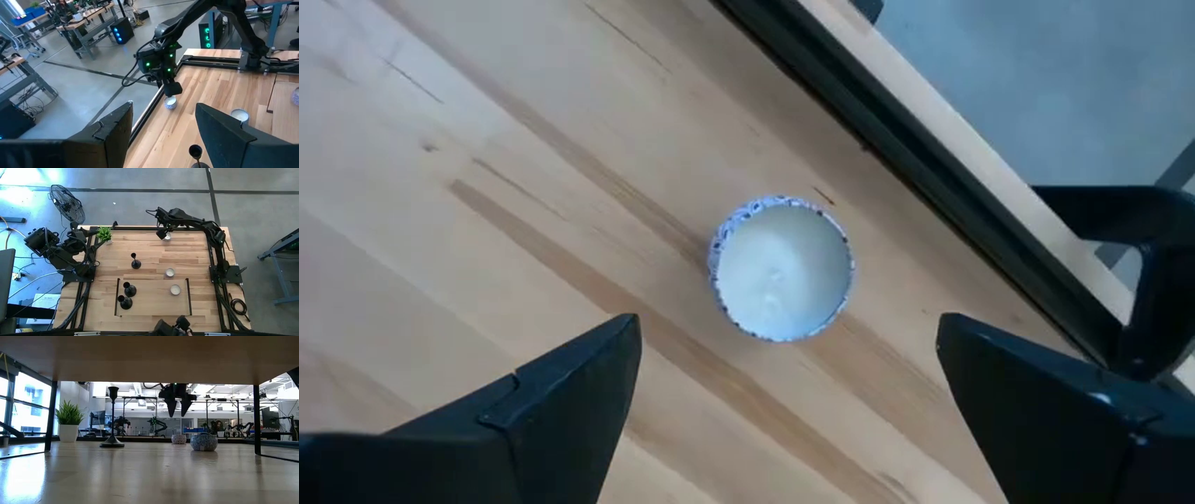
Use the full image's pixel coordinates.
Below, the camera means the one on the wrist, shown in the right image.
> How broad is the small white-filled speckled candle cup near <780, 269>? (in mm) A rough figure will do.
58
